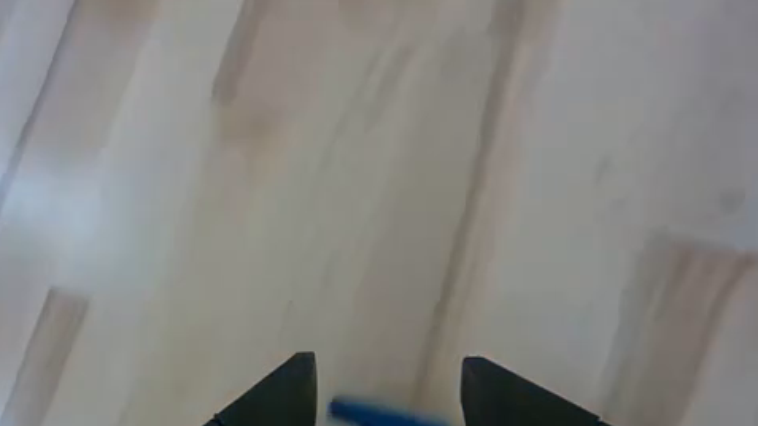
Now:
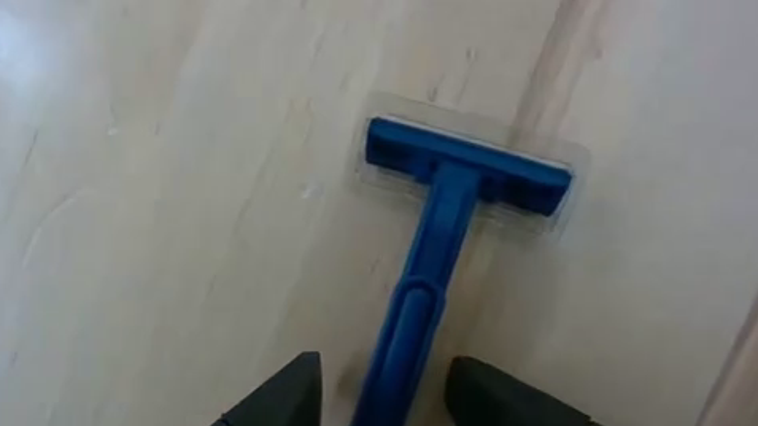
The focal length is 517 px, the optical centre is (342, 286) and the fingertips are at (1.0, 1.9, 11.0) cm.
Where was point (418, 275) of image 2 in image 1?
out of view
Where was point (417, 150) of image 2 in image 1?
[358, 413]
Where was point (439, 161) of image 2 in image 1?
[371, 422]
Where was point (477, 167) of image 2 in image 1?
[392, 425]
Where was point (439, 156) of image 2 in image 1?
[371, 417]
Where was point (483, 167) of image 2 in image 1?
[396, 425]
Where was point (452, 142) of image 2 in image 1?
[378, 406]
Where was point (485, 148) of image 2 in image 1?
[397, 411]
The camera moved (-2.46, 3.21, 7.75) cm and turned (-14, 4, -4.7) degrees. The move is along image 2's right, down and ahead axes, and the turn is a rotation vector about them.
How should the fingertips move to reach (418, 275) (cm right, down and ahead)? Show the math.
Match in image 1: out of view, so can't triangulate
Depth ~ 9.9 cm
Right of the camera = (x - centre x) * depth / focal length = (418 - 342) * 9.9 / 517 = 1.5 cm
Down from the camera = (y - centre y) * depth / focal length = (275 - 286) * 9.9 / 517 = -0.2 cm
Offset = (right, down, depth) - fingertips = (1.5, -0.2, 9.9) - (1.0, 1.9, 11.0) = (0.5, -2.1, -1.1) cm
Would closing now pinch that exact spot? no
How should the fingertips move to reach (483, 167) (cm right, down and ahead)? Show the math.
Match in image 1: (396, 425)
Lens distortion: small
With the camera's turn undone = (396, 425) rotated by (14, -4, 4.7) degrees = (352, 298)
Disparity in x = 352 - 483 = -131 px
Pixels from centre = 352 - 342 = 10 px
Depth = (focal length * move right - pixels from centre * move ahead) / disparity = (517 * (-2.46) - 10 * 7.75) / (-131) = (-1271.82 - 77.5) / (-131) = -1349.32 / (-131) = 10.3 cm
Right of the camera = (x - centre x) * depth / focal length = (483 - 342) * 10.3 / 517 = 2.8 cm
Down from the camera = (y - centre y) * depth / focal length = (167 - 286) * 10.3 / 517 = -2.4 cm
Offset = (right, down, depth) - fingertips = (2.8, -2.4, 10.3) - (1.0, 1.9, 11.0) = (1.8, -4.3, -0.7) cm
Would closing now pinch that exact spot? no
